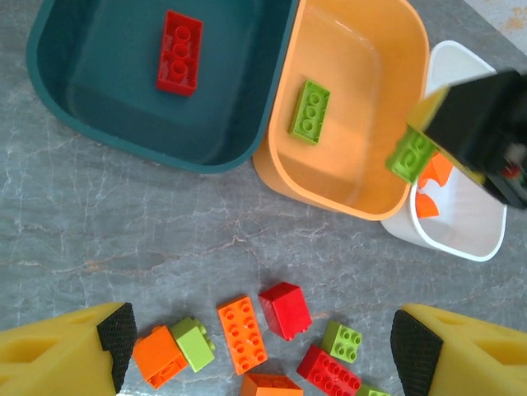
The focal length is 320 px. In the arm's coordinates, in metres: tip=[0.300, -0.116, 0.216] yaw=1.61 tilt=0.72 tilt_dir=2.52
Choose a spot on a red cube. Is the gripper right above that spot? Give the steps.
Red cube: at (284, 305)
Where the gripper would land: (153, 262)
Error right in the image ≈ 0.109 m
Error up in the image ≈ -0.042 m
Image right, in the arm's axes = (cos(yaw), sin(yaw)) = (cos(1.61), sin(1.61)) = (-0.039, 0.999)
Image up, in the arm's axes = (-sin(yaw), cos(yaw)) = (-0.999, -0.039)
Move = error right × image right + error up × image up = 0.109 × (-0.039, 0.999) + (-0.042) × (-0.999, -0.039) = (0.038, 0.111) m
Target = tip + move = (0.300, -0.116) + (0.038, 0.111) = (0.338, -0.005) m
Distance to move = √(0.038² + 0.111²) = 0.117 m
Lined up (within 0.02 m)? 0.117 ≥ 0.02, so no
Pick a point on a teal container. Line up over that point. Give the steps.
Teal container: at (94, 49)
Where the gripper would land: (153, 262)
Error right in the image ≈ -0.052 m
Error up in the image ≈ 0.177 m
Image right, in the arm's axes = (cos(yaw), sin(yaw)) = (cos(1.61), sin(1.61)) = (-0.039, 0.999)
Image up, in the arm's axes = (-sin(yaw), cos(yaw)) = (-0.999, -0.039)
Move = error right × image right + error up × image up = -0.052 × (-0.039, 0.999) + 0.177 × (-0.999, -0.039) = (-0.175, -0.059) m
Target = tip + move = (0.300, -0.116) + (-0.175, -0.059) = (0.125, -0.175) m
Distance to move = √((-0.175)² + (-0.059)²) = 0.185 m
Lined up before the move (within 0.02 m)? 0.185 ≥ 0.02, so no
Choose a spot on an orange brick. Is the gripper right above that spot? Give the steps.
Orange brick: at (245, 346)
Where the gripper would land: (153, 262)
Error right in the image ≈ 0.081 m
Error up in the image ≈ -0.079 m
Image right, in the arm's axes = (cos(yaw), sin(yaw)) = (cos(1.61), sin(1.61)) = (-0.039, 0.999)
Image up, in the arm's axes = (-sin(yaw), cos(yaw)) = (-0.999, -0.039)
Move = error right × image right + error up × image up = 0.081 × (-0.039, 0.999) + (-0.079) × (-0.999, -0.039) = (0.076, 0.084) m
Target = tip + move = (0.300, -0.116) + (0.076, 0.084) = (0.376, -0.032) m
Distance to move = √(0.076² + 0.084²) = 0.113 m
Lined up (within 0.02 m)? 0.113 ≥ 0.02, so no
